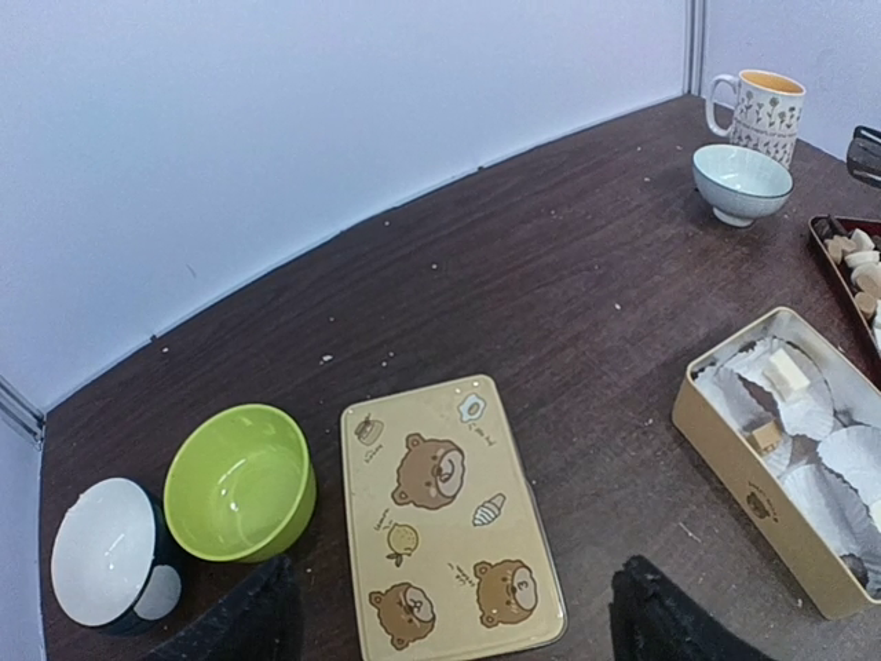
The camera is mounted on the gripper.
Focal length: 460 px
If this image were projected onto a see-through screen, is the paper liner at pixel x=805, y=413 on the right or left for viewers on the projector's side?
right
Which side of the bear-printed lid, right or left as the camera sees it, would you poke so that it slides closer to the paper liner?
left
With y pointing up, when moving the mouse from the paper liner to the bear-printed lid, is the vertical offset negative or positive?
negative
